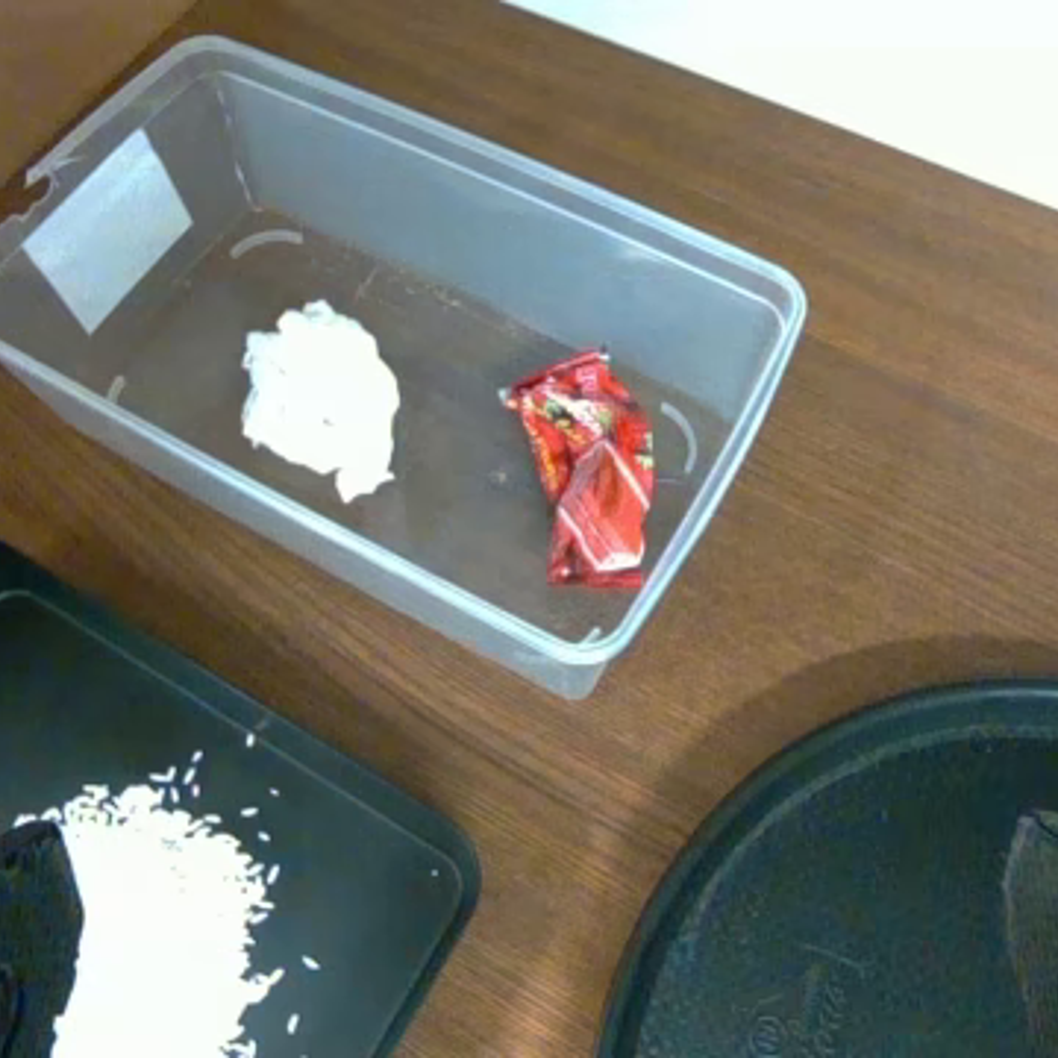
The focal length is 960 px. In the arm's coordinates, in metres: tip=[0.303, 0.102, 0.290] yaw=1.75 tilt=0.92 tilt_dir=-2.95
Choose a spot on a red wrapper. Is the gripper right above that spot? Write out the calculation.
Red wrapper: pixel (583, 415)
Spot straight below the gripper: (548, 967)
Offset right in the image ≈ 0.012 m
Offset up in the image ≈ 0.224 m
Image right, in the arm's axes = (cos(yaw), sin(yaw)) = (cos(1.75), sin(1.75)) = (-0.178, 0.984)
Image up, in the arm's axes = (-sin(yaw), cos(yaw)) = (-0.984, -0.178)
Move = offset right × image right + offset up × image up = 0.012 × (-0.178, 0.984) + 0.224 × (-0.984, -0.178) = (-0.223, -0.028) m
Goal = tip + move = (0.303, 0.102) + (-0.223, -0.028) = (0.080, 0.074) m
Distance to move = √((-0.223)² + (-0.028)²) = 0.225 m
Lined up (within 0.02 m)? 0.225 ≥ 0.02, so no
